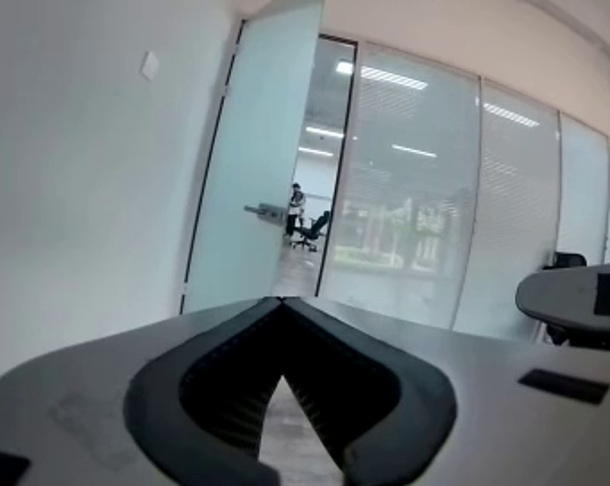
If I'm looking through this camera, how far away is pixel [360, 204]? Answer in a sentence. That's 1.87 meters.
I want to know how far pixel [378, 104] is from the camera. Answer in a sentence. It's 1.76 meters away.
Which is the closer of the two, pixel [176, 267] or pixel [435, 245]? Answer in a sentence. Pixel [176, 267] is in front.
I need the actual distance from pixel [378, 104] to pixel [492, 293], not the on-screen one. Tell me briefly. Close to 1.82 meters.
What's the z-distance of pixel [283, 6] from the camera? Tell me briefly. 1.14 meters from the camera.
What's the depth to pixel [460, 192]? Answer in a sentence. It's roughly 1.96 meters from the lens.
